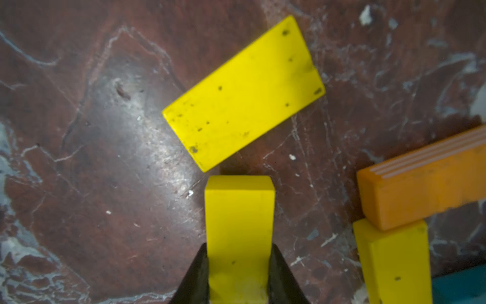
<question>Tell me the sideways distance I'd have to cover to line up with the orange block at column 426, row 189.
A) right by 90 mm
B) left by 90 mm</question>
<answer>A) right by 90 mm</answer>
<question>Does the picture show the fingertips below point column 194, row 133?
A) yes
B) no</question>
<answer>A) yes</answer>
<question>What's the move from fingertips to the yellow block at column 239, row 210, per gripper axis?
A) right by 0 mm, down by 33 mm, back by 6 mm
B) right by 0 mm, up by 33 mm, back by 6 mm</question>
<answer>B) right by 0 mm, up by 33 mm, back by 6 mm</answer>
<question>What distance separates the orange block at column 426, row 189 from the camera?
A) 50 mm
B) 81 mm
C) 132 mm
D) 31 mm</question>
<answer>B) 81 mm</answer>
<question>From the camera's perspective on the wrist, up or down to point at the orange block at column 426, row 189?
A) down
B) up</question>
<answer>B) up</answer>
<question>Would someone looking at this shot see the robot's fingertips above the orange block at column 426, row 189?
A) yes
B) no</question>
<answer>B) no</answer>
